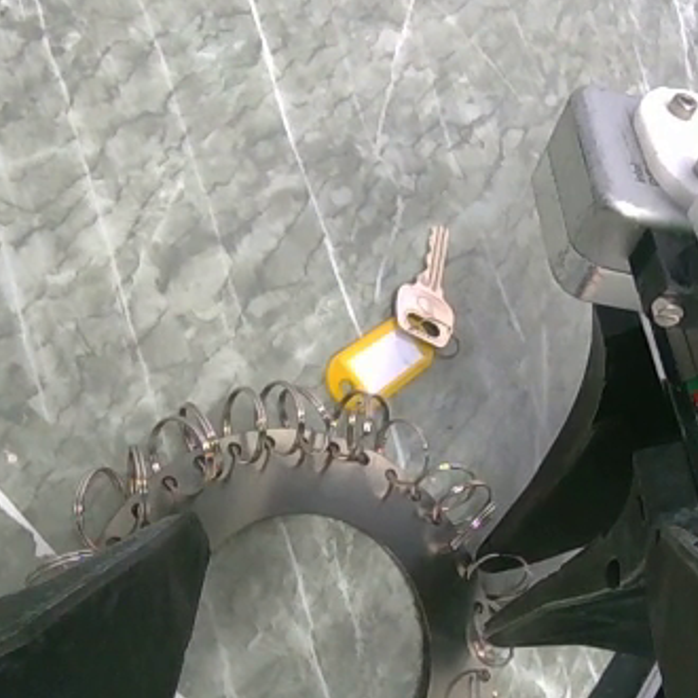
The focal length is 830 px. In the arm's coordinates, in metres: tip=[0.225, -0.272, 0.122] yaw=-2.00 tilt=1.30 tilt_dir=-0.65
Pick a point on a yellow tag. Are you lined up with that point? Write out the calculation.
Yellow tag: pixel (383, 360)
Where the gripper would land if lowered straight down: (192, 604)
Offset right in the picture ≈ 0.055 m
Offset up in the picture ≈ 0.090 m
Picture right, in the arm's axes = (cos(yaw), sin(yaw)) = (cos(-2.00), sin(-2.00)) = (-0.416, -0.909)
Picture up, in the arm's axes = (-sin(yaw), cos(yaw)) = (0.909, -0.416)
Move = offset right × picture right + offset up × picture up = 0.055 × (-0.416, -0.909) + 0.090 × (0.909, -0.416) = (0.059, -0.087) m
Target = tip + move = (0.225, -0.272) + (0.059, -0.087) = (0.284, -0.359) m
Length of the move = √(0.059² + (-0.087)²) = 0.105 m
Lined up (within 0.02 m)? 0.105 ≥ 0.02, so no
